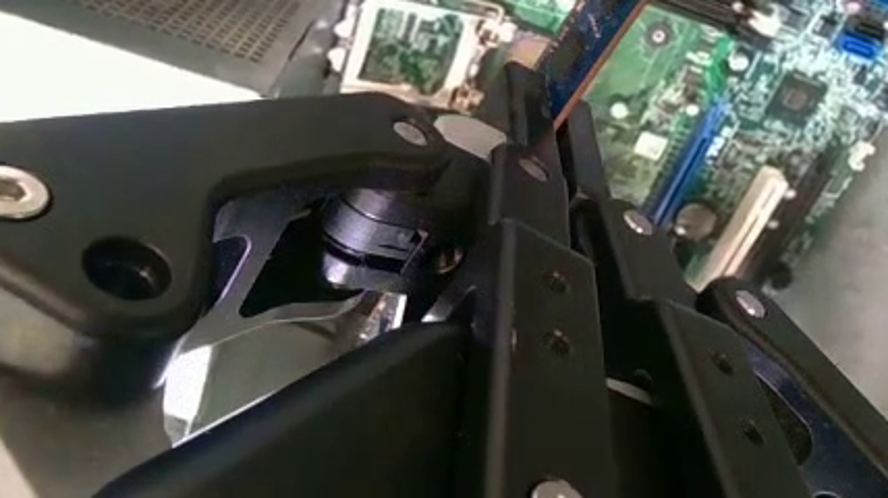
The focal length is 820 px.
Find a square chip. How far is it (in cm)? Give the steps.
Location: (797, 98)
Opposite edges: (785, 123), (809, 77)
Span in the image = sqrt((809 - 785)^2 + (123 - 77)^2) = 52 px
Real span: about 2.3 cm
Depth = focal length * real span / span in the image = 820 * 2.3 / 52 = 36.3 cm
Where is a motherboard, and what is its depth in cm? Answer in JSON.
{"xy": [797, 30], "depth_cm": 35.7}
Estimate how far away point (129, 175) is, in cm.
7.8
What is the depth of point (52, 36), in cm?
21.1
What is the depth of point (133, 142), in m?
0.082
